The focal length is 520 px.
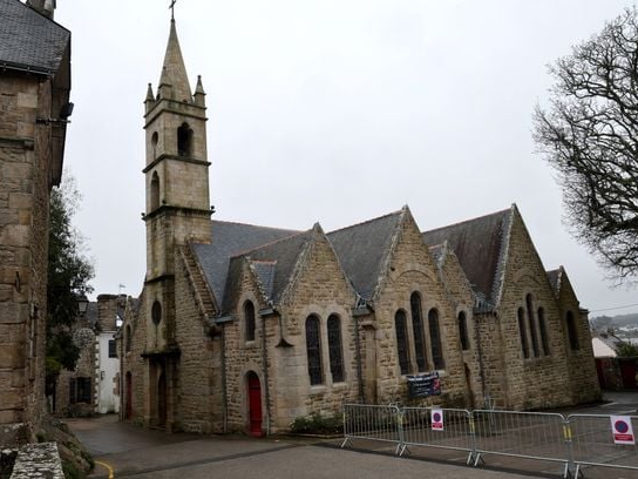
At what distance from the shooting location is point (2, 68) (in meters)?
9.55

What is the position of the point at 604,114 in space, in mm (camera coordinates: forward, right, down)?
(20630, 11124, -4873)

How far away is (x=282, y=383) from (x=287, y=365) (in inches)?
22.8

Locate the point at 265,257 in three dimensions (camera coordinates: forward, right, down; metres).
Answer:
(19.80, -2.06, 0.70)

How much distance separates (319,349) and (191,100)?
13791 mm

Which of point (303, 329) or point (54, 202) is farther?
point (54, 202)

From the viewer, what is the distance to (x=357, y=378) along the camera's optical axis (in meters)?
18.0

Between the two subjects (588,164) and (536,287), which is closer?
(588,164)

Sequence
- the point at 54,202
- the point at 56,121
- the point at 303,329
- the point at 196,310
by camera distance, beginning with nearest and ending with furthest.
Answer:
1. the point at 56,121
2. the point at 303,329
3. the point at 196,310
4. the point at 54,202

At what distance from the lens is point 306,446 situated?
1431 centimetres

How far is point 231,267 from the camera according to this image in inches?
842

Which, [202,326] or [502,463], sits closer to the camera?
[502,463]

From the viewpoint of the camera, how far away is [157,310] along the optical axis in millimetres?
22615

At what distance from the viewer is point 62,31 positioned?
11.4 metres

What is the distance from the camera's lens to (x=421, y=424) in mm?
15594

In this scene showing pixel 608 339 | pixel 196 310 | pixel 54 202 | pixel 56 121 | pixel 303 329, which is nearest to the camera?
pixel 56 121

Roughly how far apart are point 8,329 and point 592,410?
22174 mm

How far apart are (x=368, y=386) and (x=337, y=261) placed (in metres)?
4.49

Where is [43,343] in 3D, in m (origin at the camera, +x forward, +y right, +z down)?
(14.24, -7.77, 2.93)

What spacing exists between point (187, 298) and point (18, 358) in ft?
39.6

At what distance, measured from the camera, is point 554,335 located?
24787 millimetres

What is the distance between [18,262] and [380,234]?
14466 mm

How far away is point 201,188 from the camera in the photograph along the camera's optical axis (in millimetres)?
23319
